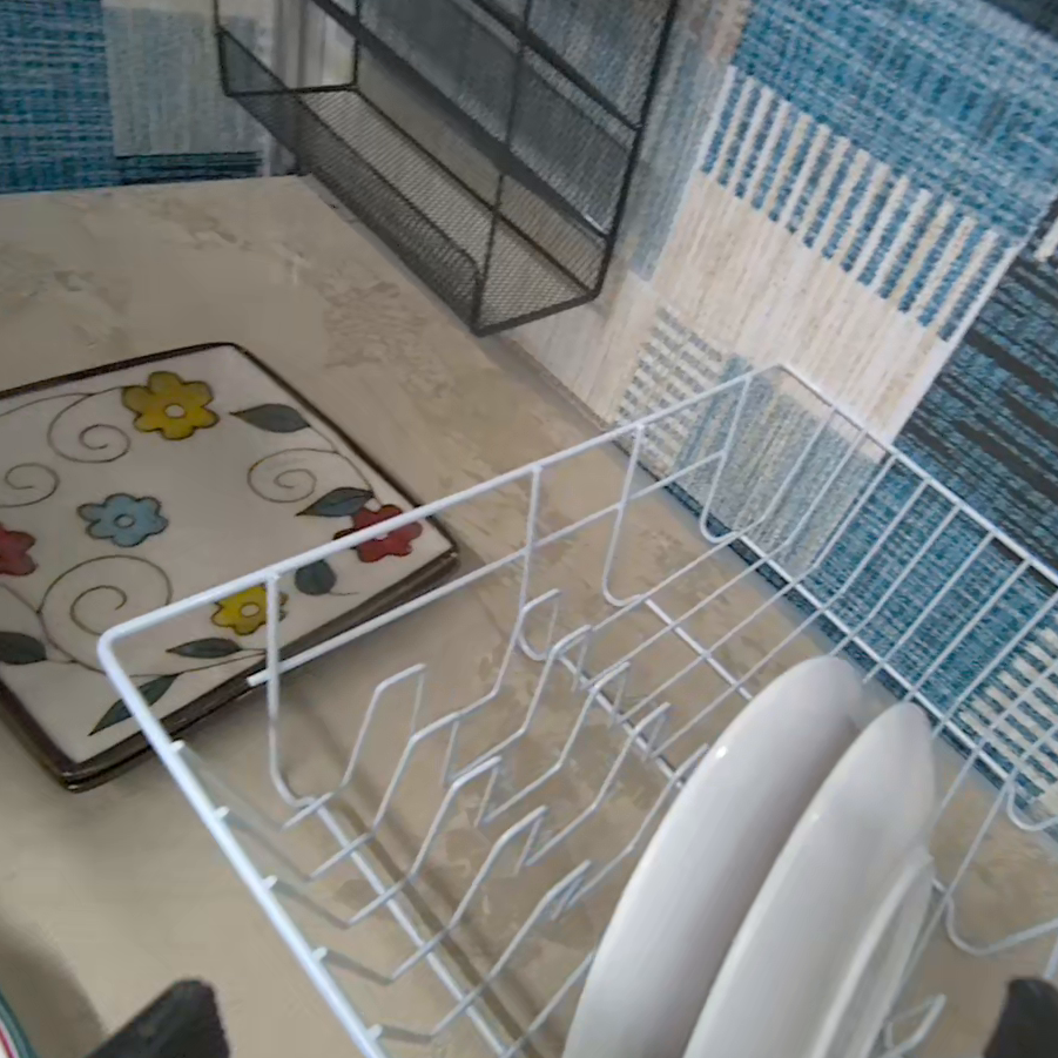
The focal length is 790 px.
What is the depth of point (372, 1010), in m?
0.328
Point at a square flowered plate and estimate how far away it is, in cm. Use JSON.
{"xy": [54, 503], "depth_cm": 39.4}
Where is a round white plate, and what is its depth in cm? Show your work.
Pixel: (720, 836)
Edges: (622, 894), (729, 948)
Apparent size = √((729 − 622)² + (948 − 894)²) = 120 px
Physical size ≈ 3.1 cm
Depth = focal length × physical size / apparent size = 790 × 3.1 / 120 = 20.4 cm
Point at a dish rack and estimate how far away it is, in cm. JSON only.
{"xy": [430, 807], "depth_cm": 39.2}
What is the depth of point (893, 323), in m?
0.502
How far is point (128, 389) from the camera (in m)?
0.454
